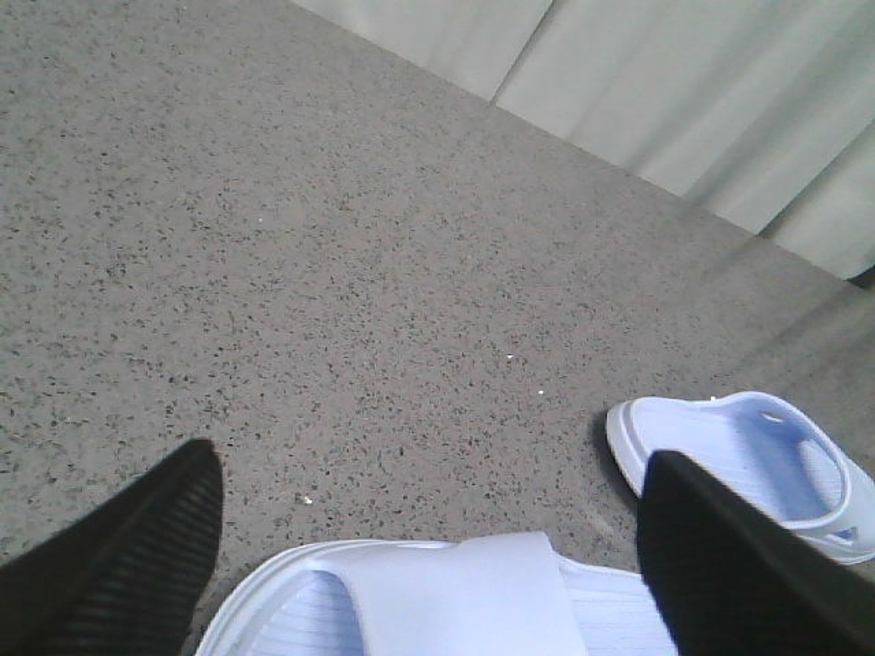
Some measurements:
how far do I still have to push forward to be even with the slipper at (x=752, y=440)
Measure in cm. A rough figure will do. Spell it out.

thirty centimetres

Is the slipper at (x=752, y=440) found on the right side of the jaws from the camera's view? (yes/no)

yes

